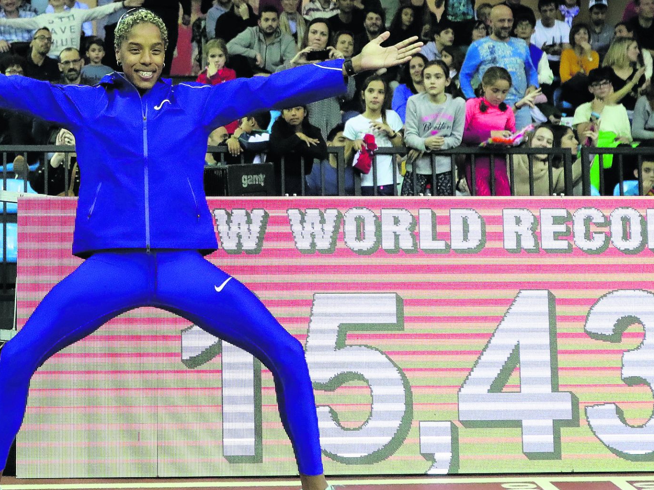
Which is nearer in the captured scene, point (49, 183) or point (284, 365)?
point (284, 365)

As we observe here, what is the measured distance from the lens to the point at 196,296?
3980mm

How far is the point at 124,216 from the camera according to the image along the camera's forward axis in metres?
3.98

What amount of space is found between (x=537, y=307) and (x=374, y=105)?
3535 mm

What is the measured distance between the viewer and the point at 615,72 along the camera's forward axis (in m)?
10.2

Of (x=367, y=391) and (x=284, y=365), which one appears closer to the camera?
(x=284, y=365)

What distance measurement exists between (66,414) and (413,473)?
1.81 m

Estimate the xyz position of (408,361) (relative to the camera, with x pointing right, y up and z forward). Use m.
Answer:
(0.42, -0.61, 5.12)

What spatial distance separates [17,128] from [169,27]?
245cm

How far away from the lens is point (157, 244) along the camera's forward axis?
3964 mm

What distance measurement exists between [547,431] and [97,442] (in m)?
2.33

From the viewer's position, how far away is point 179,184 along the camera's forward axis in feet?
13.2

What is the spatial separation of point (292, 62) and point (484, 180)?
3223 millimetres

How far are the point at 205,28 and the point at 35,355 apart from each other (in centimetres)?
743

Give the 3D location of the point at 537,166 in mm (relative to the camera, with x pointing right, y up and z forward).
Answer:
(1630, 604, 7662)

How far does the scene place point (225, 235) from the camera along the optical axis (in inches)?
204

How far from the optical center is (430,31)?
36.9ft

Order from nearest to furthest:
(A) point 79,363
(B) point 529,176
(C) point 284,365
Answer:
1. (C) point 284,365
2. (A) point 79,363
3. (B) point 529,176

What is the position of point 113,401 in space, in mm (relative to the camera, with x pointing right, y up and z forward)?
(-1102, -811, 5027)

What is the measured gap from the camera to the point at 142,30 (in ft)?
13.5

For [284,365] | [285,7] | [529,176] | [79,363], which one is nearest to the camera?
[284,365]

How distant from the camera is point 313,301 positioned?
515 cm

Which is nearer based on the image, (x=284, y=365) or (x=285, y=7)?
(x=284, y=365)
